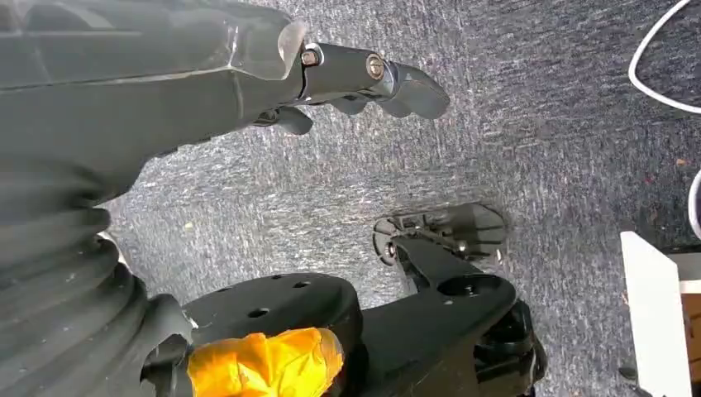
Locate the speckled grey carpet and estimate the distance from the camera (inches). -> (512, 124), 20.4 inches
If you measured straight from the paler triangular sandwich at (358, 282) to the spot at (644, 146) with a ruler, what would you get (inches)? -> I don't see the paler triangular sandwich anywhere in the frame.
